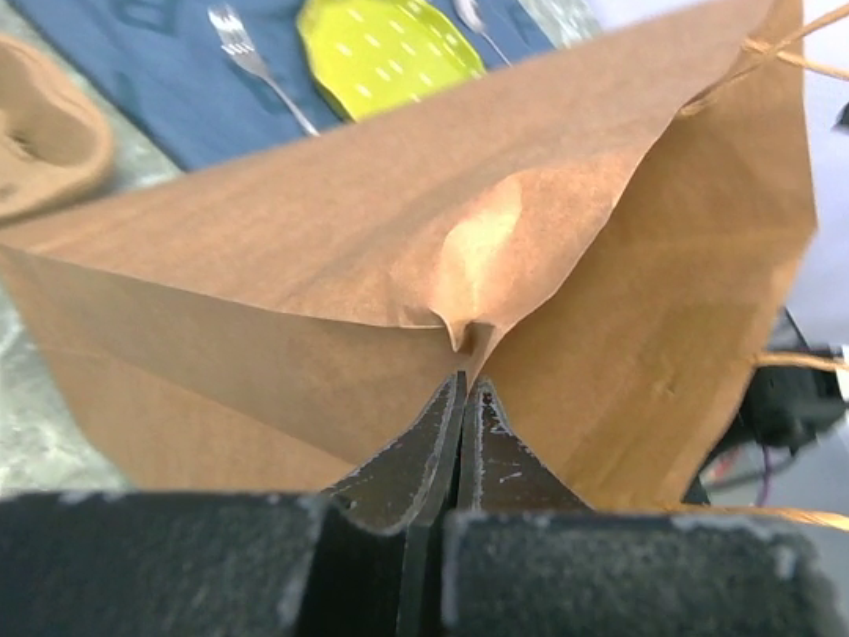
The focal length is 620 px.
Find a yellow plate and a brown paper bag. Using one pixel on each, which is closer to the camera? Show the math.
Yellow plate: pixel (382, 49), depth ≈ 57.5 cm
Brown paper bag: pixel (551, 172), depth ≈ 16.6 cm
Depths: 16.6 < 57.5
Closer: brown paper bag
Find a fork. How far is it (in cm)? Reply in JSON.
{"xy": [236, 44], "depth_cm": 48.8}
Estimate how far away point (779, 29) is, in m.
0.251
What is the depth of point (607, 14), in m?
0.886
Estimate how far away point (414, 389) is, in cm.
16.0
